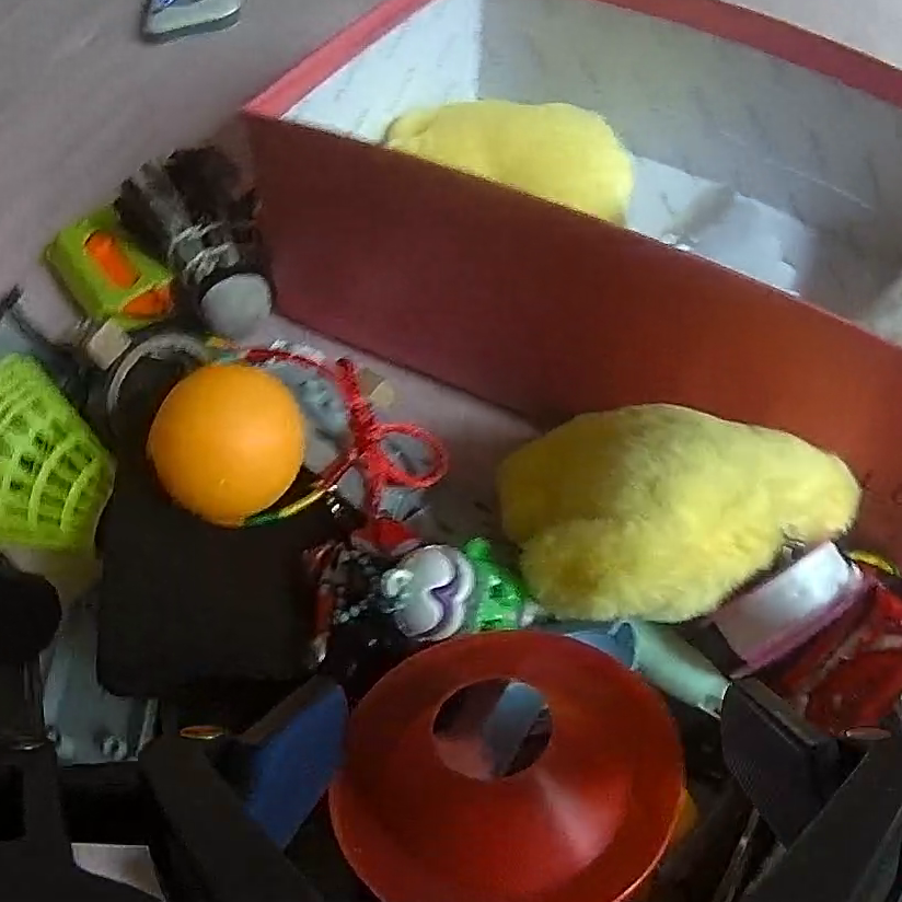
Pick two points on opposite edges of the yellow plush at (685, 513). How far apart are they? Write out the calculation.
True span ≈ 9.5 cm
Edges: (501, 513), (854, 513)
Span in pixels = 854 - 501 = 353 px
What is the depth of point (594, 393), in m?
0.255
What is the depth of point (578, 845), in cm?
12.8
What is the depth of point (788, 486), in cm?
19.0
